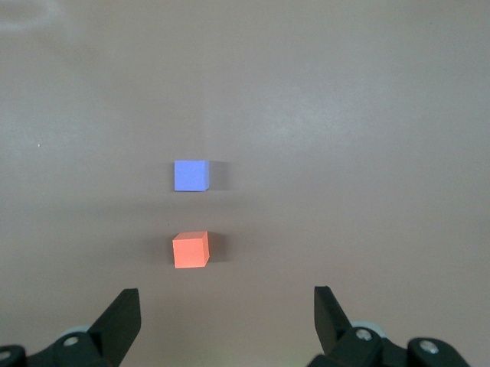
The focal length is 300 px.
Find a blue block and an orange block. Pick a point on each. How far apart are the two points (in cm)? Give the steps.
Blue block: pixel (191, 172), depth: about 58.9 cm
Orange block: pixel (191, 245), depth: about 60.1 cm
Gap in the image plane: about 14.7 cm
Depth gap = 60.1 - 58.9 = 1.2 cm
Distance = sqrt(gap in the image plane^2 + depth gap^2) = sqrt(14.7^2 + 1.2^2) = 14.7 cm
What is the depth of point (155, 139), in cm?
64.3
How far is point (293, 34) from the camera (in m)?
0.608
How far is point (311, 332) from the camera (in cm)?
67.7
